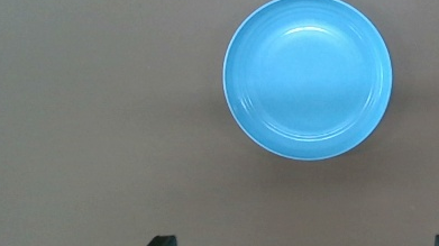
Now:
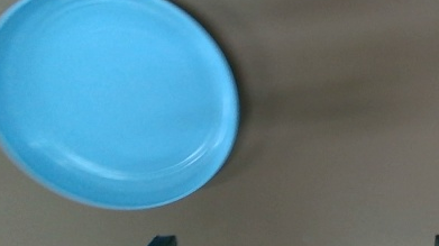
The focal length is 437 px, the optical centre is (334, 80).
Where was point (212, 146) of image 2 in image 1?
[365, 119]
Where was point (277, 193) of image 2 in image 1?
[399, 165]
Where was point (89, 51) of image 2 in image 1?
[294, 42]
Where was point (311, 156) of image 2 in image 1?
[428, 138]
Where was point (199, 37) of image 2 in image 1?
[374, 39]
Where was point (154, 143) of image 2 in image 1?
[322, 113]
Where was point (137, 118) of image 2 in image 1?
[314, 93]
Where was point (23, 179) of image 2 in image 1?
[219, 131]
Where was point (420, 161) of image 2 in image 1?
out of view
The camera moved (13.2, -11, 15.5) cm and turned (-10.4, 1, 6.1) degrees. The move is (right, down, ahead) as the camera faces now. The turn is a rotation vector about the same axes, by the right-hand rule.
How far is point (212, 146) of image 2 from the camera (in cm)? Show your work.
Match in image 1: (365, 119)
Lens distortion: small
Without the rotation = (365, 119) rotated by (10.4, -1, -6.1) degrees = (357, 36)
Parallax in x = 357 − 212 = 145 px
Pixels from centre = 357 − 334 = 23 px
Depth = (focal length × move right − pixels from centre × move ahead) ÷ parallax = (437 × 13.2 − 23 × 15.5) ÷ 145 = (5768.4 − 356.5) ÷ 145 = 5411.9 ÷ 145 = 37.3 cm
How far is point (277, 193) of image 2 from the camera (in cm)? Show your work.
Match in image 1: (399, 165)
Lens distortion: small
Without the rotation = (399, 165) rotated by (10.4, -1, -6.1) degrees = (394, 78)
Parallax in x = 394 − 277 = 117 px
Pixels from centre = 394 − 334 = 60 px
Depth = (focal length × move right − pixels from centre × move ahead) ÷ parallax = (437 × 13.2 − 60 × 15.5) ÷ 117 = (5768.4 − 930) ÷ 117 = 4838.4 ÷ 117 = 41.4 cm
